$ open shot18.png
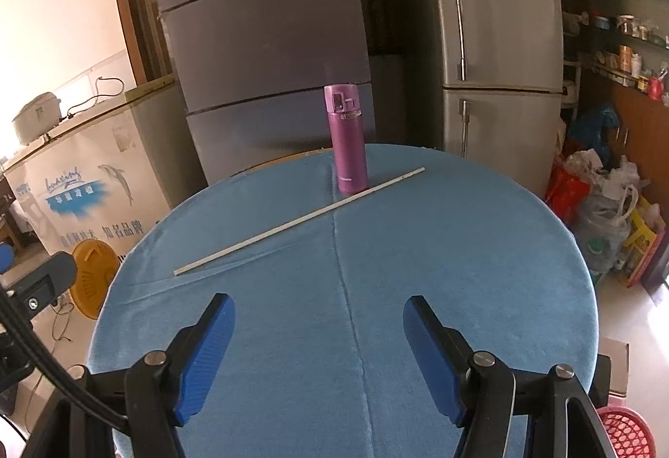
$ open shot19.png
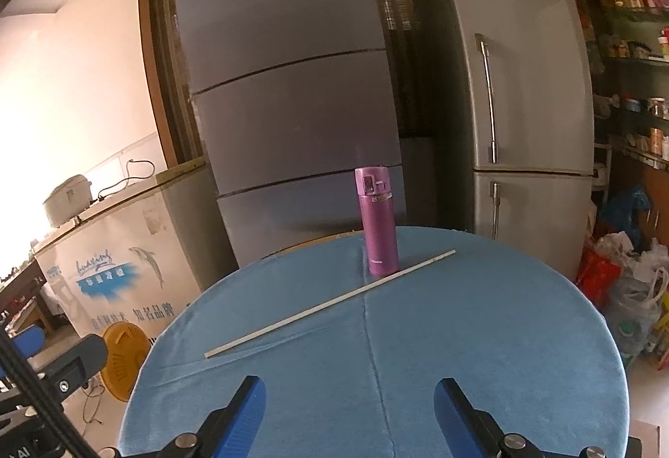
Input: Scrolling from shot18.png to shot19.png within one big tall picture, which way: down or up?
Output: Up
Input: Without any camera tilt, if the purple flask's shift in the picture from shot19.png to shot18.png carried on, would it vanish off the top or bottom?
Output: Top
